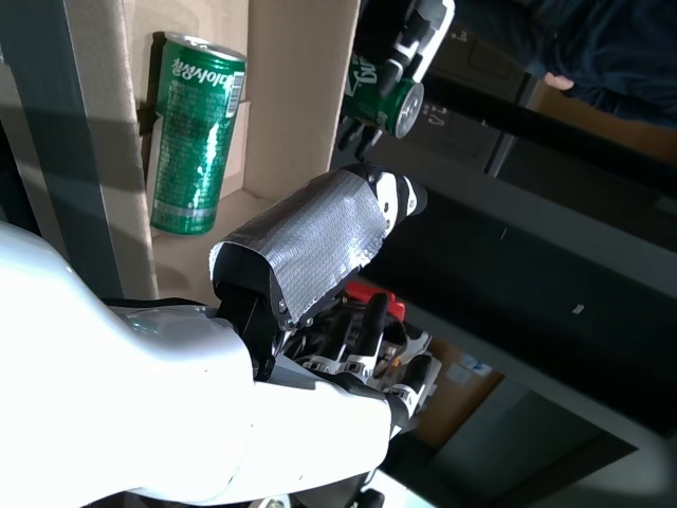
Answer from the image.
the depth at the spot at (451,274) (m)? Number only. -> 2.97
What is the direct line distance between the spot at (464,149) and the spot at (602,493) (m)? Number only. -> 2.90
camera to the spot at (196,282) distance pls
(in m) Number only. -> 0.32
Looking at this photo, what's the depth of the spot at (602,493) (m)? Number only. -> 3.18
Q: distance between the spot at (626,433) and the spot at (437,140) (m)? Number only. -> 2.32
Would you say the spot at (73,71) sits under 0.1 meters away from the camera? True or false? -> False
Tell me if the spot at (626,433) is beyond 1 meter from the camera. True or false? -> True
